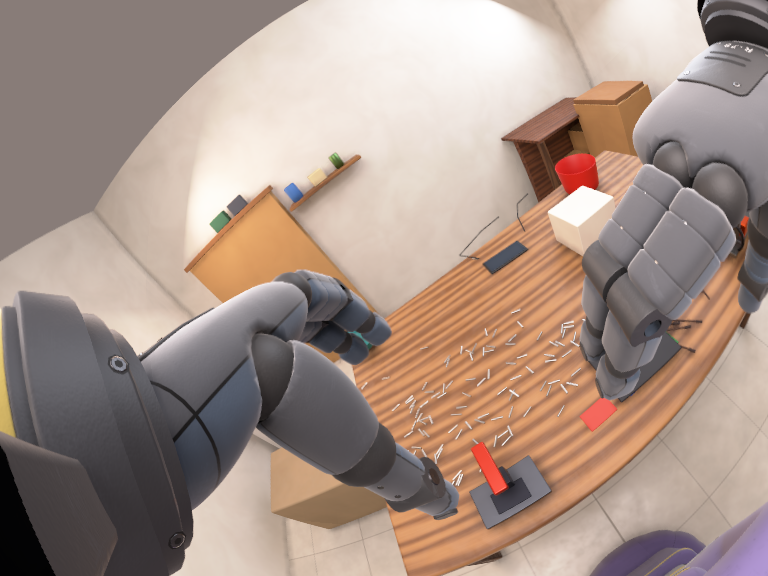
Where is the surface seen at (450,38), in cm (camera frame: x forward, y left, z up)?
(176.2, -52.0, 195.1)

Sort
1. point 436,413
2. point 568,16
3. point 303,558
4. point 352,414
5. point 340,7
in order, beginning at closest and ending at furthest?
point 352,414
point 436,413
point 303,558
point 340,7
point 568,16

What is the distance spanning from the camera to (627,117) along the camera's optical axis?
139.2 cm

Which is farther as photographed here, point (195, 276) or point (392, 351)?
point (195, 276)

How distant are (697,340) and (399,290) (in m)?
2.30

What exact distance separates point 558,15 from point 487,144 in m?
1.73

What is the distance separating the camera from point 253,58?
1559mm

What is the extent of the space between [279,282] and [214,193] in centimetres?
231.3

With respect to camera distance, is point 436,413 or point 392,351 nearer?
point 436,413

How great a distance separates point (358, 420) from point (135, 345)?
227.0 centimetres

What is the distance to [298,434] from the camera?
0.217 feet

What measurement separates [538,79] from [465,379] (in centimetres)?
268.6

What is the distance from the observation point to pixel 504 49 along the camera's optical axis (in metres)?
1.86

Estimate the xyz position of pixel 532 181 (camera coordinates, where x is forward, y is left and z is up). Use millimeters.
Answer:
(2307, -1294, 928)

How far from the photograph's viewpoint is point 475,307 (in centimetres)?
115.2

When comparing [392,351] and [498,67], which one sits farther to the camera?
[498,67]

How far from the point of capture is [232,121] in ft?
5.71

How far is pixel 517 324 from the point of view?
970 mm

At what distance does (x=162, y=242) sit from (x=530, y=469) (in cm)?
268.2

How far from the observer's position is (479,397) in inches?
34.05

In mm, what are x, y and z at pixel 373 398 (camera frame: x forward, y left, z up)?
(1124, 41, -430)

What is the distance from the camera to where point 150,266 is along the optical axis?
202.1 cm

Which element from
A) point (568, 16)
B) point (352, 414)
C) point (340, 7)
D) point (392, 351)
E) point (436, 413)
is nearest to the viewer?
point (352, 414)
